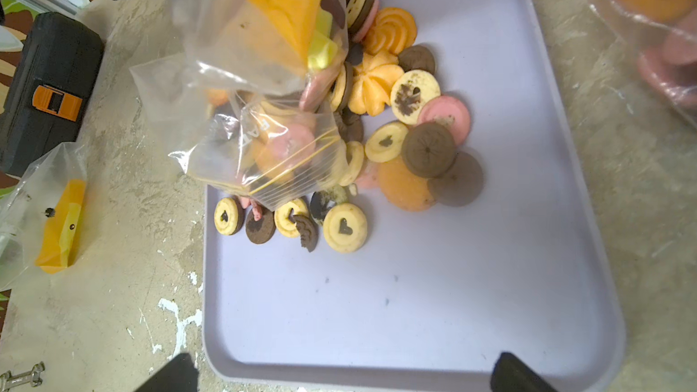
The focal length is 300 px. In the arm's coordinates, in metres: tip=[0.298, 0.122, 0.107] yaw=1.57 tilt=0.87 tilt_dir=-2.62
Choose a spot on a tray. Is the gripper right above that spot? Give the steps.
Tray: at (472, 282)
Where the gripper would land: (427, 332)
Gap right in the image ≈ 0.026 m
Gap up in the image ≈ 0.026 m
Image right, in the arm's axes = (cos(yaw), sin(yaw)) = (cos(1.57), sin(1.57)) = (0.001, 1.000)
Image up, in the arm's axes = (-sin(yaw), cos(yaw)) = (-1.000, 0.001)
Move = gap right * image right + gap up * image up = 0.026 * (0.001, 1.000) + 0.026 * (-1.000, 0.001) = (-0.026, 0.026) m
Goal = tip + move = (0.298, 0.122) + (-0.026, 0.026) = (0.272, 0.148) m
Length of the move = sqrt((-0.026)^2 + 0.026^2) = 0.037 m
Lined up (within 0.02 m)? 0.037 >= 0.02, so no
